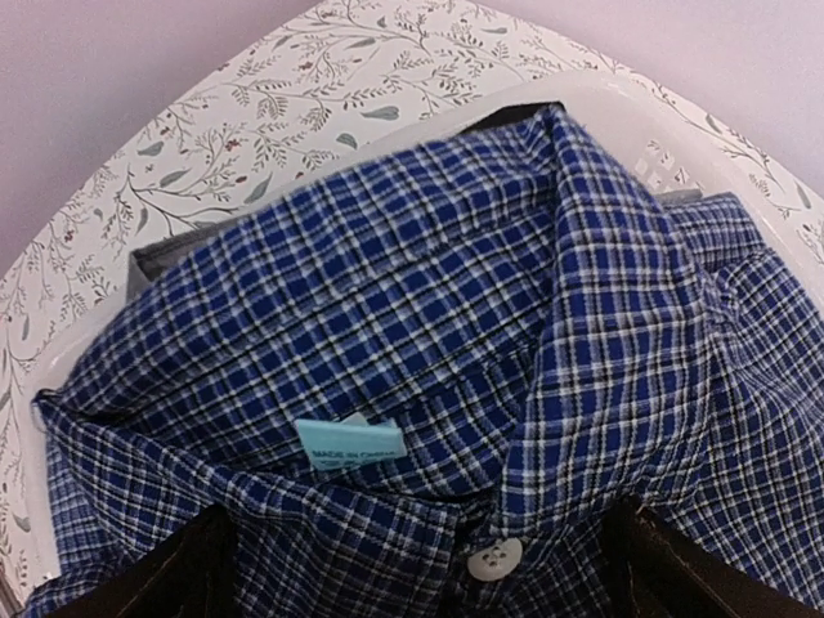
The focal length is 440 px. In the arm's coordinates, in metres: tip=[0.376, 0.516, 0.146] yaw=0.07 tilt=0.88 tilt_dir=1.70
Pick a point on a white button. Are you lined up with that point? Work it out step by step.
White button: pixel (496, 561)
Where the gripper would land if lowered straight down: (439, 514)
Gap right in the image ≈ 0.017 m
Gap up in the image ≈ -0.006 m
Image right, in the arm's axes = (cos(yaw), sin(yaw)) = (cos(0.07), sin(0.07)) = (0.998, 0.070)
Image up, in the arm's axes = (-sin(yaw), cos(yaw)) = (-0.070, 0.998)
Move = gap right × image right + gap up × image up = 0.017 × (0.998, 0.070) + (-0.006) × (-0.070, 0.998) = (0.017, -0.005) m
Target = tip + move = (0.376, 0.516) + (0.017, -0.005) = (0.393, 0.511) m
Length of the move = √(0.017² + (-0.005)²) = 0.018 m
Lined up (within 0.02 m)? 0.018 < 0.02, so yes
